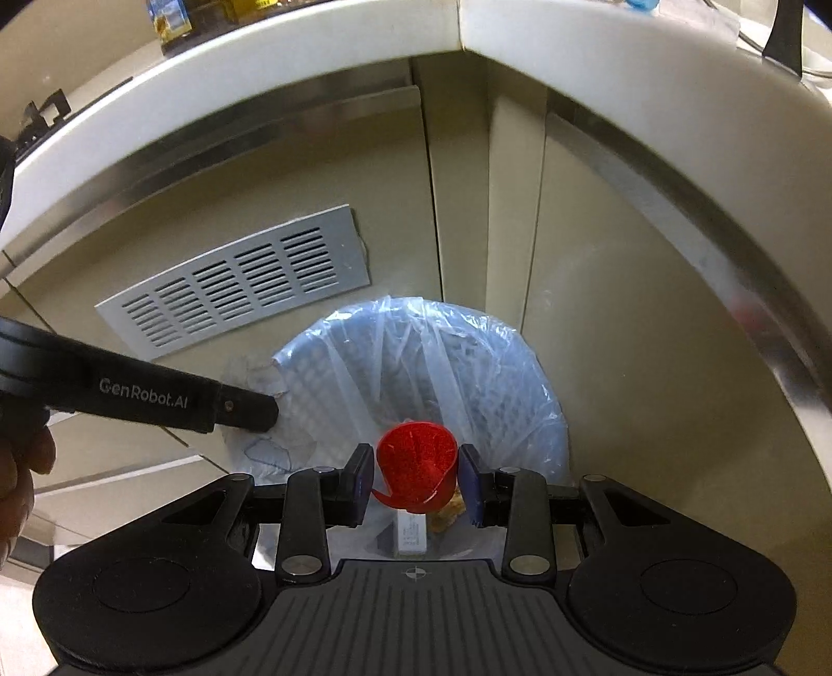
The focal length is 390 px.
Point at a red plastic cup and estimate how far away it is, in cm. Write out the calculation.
Position in the image: (416, 466)
Edge pixels: (412, 513), (420, 421)
Size in pixels = sqrt((420 - 412)^2 + (513 - 421)^2) = 92 px
True size ≈ 3.5 cm
Distance from the camera = focal length * true size / size in pixels = 390 * 3.5 / 92 = 14.8 cm
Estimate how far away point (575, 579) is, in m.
0.051
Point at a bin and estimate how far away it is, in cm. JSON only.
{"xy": [510, 375], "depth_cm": 29.6}
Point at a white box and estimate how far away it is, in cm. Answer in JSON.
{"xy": [414, 536], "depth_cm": 28.9}
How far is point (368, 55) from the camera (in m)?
0.155
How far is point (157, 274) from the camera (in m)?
0.245
